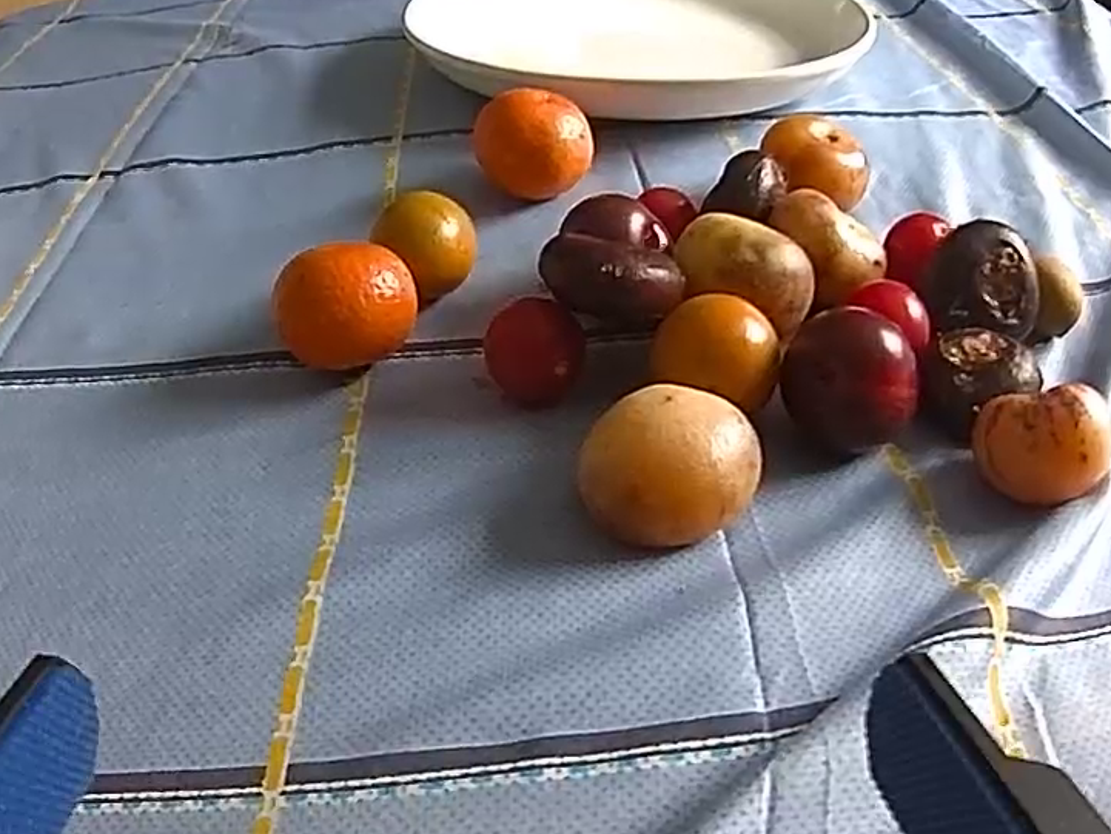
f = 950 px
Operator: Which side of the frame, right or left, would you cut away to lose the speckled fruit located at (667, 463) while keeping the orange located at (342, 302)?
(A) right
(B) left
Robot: A
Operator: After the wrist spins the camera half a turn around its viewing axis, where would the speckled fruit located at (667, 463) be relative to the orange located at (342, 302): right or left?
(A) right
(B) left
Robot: B
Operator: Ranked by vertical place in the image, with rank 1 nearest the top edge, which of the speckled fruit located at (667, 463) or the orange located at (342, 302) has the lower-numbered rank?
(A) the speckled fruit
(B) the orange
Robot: B
